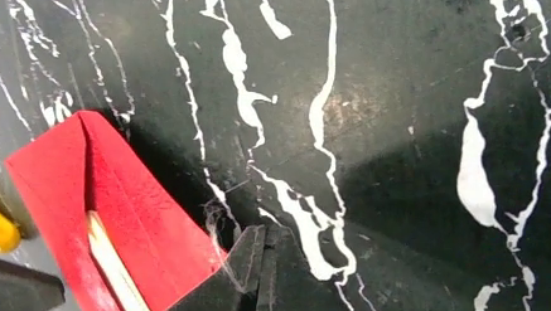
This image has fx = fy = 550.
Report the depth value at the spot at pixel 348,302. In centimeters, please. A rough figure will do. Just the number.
17
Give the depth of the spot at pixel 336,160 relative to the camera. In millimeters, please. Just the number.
148
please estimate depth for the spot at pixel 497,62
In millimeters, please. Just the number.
110
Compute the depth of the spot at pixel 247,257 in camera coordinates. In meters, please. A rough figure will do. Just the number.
0.12
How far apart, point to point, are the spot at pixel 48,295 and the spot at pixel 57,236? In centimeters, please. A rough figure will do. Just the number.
5
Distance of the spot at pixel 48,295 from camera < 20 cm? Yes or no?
no
